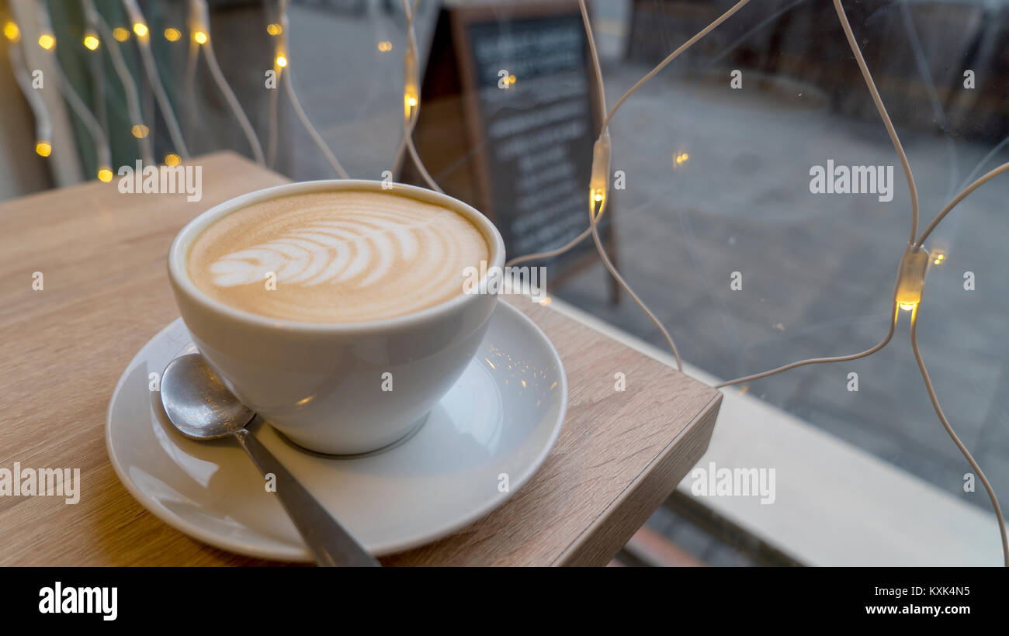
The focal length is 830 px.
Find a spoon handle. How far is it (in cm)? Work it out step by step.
Position in the image: (308, 512)
Opposite edges: (237, 430), (355, 566)
Apparent size = √((355 - 237)² + (566 - 430)²) = 180 px
True size ≈ 5.2 cm
Depth = focal length · true size / apparent size = 830 · 5.2 / 180 = 24.0 cm
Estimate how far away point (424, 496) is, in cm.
25.8
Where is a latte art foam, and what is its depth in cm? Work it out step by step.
Position in the image: (337, 257)
Opposite edges: (188, 263), (488, 251)
Apparent size = √((488 - 188)² + (263 - 251)²) = 300 px
True size ≈ 10.3 cm
Depth = focal length · true size / apparent size = 830 · 10.3 / 300 = 28.5 cm
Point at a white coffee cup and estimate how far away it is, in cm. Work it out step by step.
Position in the image: (335, 355)
Opposite edges: (190, 330), (471, 357)
Apparent size = √((471 - 190)² + (357 - 330)²) = 282 px
True size ≈ 8.6 cm
Depth = focal length · true size / apparent size = 830 · 8.6 / 282 = 25.3 cm
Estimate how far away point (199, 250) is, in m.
0.282
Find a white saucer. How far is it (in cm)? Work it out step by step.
Position in the image: (351, 487)
Opposite edges: (121, 478), (557, 430)
Apparent size = √((557 - 121)² + (478 - 430)²) = 439 px
True size ≈ 14.3 cm
Depth = focal length · true size / apparent size = 830 · 14.3 / 439 = 27.0 cm
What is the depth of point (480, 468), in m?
0.267
